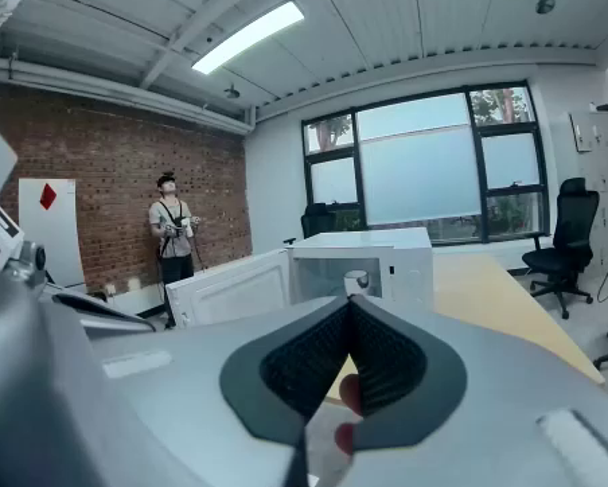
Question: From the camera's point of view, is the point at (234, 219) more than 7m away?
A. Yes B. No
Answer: B

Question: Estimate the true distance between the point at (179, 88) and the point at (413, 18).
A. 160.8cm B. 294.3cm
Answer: B

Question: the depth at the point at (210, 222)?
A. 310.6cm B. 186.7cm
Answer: A

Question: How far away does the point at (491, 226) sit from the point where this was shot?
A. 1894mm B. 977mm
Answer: A

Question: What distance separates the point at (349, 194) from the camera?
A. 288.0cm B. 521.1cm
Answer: A

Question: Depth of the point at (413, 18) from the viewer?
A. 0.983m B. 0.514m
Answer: A

